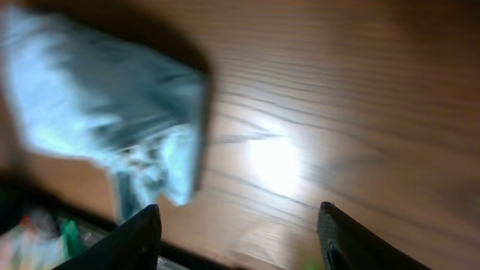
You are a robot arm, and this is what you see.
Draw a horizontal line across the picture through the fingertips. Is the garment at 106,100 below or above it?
Above
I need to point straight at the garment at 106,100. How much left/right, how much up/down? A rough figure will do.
Left 10cm / up 2cm
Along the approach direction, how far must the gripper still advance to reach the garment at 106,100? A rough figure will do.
~11cm
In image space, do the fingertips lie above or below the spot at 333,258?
Above
